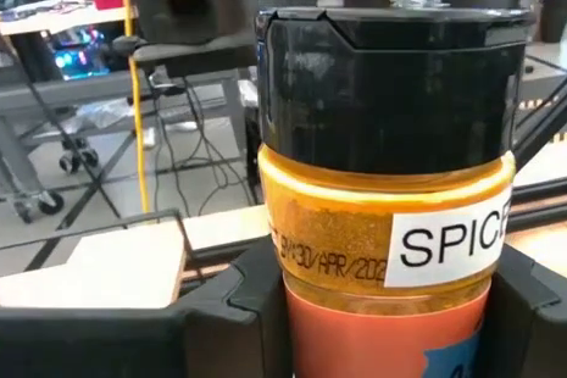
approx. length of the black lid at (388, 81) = 0.04 m
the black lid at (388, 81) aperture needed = 0.02 m
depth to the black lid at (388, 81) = 0.05 m
